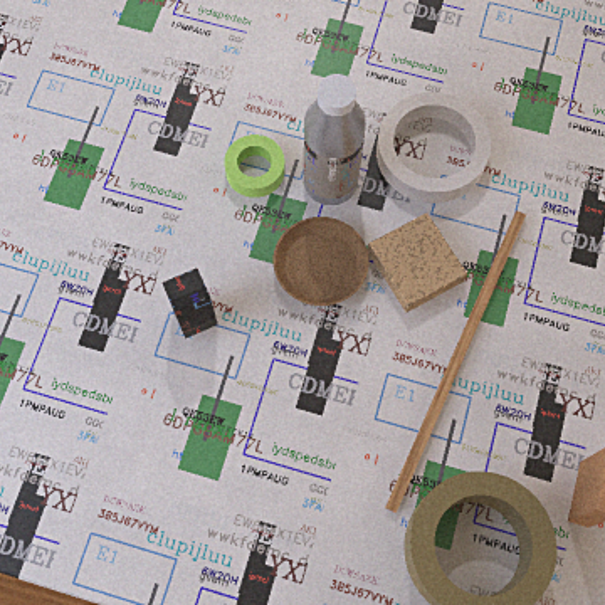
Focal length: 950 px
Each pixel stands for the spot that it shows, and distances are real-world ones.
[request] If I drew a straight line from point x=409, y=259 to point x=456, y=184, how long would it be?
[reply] 8.5 cm
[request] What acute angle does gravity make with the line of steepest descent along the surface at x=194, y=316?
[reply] 0°
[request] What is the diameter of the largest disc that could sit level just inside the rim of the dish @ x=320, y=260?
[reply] 8.1 cm
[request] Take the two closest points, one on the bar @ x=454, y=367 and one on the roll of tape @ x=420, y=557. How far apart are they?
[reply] 1.2 cm
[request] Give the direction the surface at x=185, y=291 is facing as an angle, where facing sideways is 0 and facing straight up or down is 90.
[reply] 90°
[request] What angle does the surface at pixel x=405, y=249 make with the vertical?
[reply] 90°
